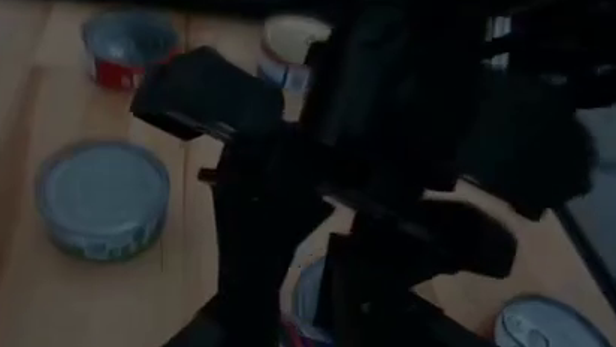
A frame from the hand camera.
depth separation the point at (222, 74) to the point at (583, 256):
268 millimeters.
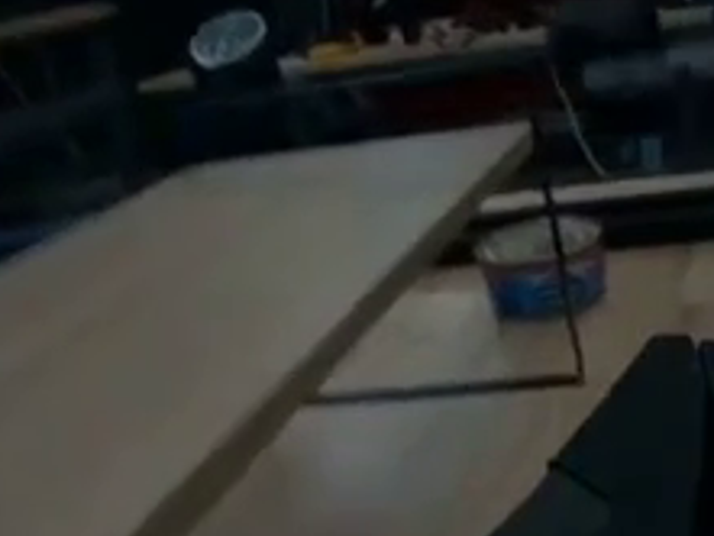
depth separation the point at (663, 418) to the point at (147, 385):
211 millimeters.
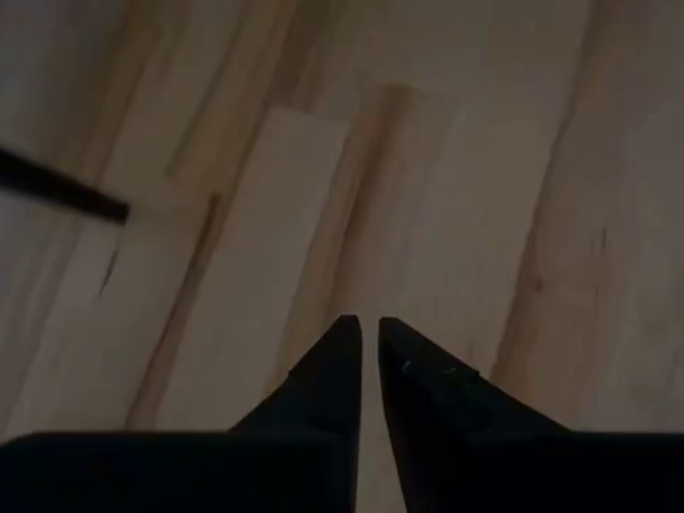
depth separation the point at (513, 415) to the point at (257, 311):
146 millimeters.
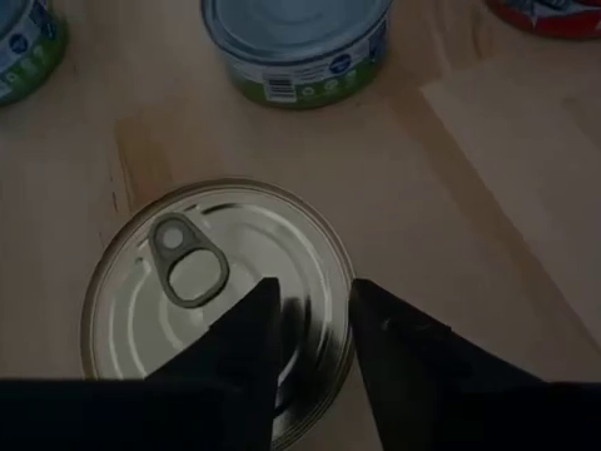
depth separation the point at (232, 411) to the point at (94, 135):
157 millimeters.
